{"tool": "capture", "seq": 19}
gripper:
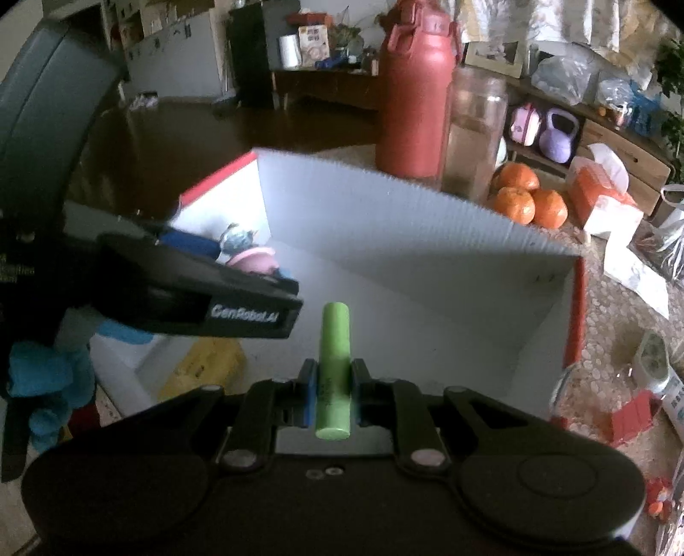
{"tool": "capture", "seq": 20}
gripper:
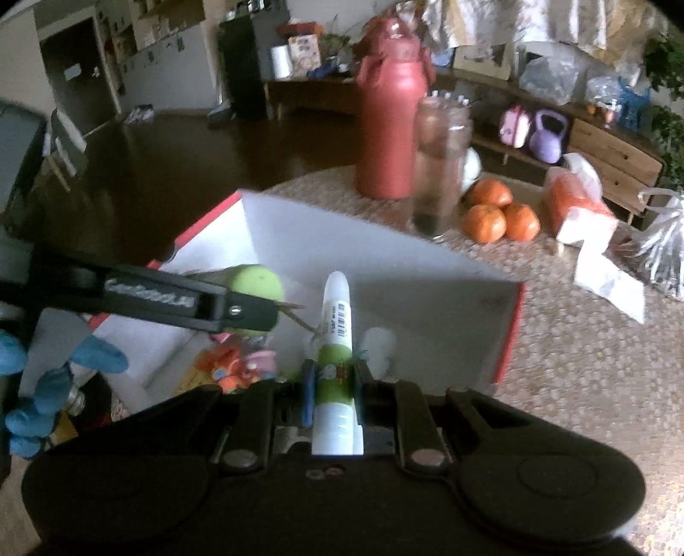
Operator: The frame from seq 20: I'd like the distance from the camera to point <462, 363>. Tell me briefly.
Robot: 27.4 centimeters.
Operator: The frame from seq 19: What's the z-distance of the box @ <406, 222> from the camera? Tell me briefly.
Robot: Estimated at 22.9 centimeters.
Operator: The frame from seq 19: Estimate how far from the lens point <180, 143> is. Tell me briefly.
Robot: Looks like 194.3 centimeters.
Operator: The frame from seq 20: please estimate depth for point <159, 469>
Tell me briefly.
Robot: The depth is 4.8 centimeters.
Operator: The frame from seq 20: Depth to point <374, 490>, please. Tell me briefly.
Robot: 4.8 centimeters from the camera.
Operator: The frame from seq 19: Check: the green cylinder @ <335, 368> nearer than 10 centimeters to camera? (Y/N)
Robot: N.
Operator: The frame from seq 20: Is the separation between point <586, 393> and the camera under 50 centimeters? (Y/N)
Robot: Y.
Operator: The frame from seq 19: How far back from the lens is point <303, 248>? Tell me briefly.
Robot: Close to 31.7 centimeters.
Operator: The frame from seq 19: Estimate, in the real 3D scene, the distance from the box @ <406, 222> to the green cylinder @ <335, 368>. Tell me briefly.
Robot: ~14.2 centimeters
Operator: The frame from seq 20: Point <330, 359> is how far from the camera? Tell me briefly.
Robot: 13.2 centimeters or so.
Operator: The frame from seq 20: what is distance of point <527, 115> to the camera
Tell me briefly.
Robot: It's 116.6 centimeters away.
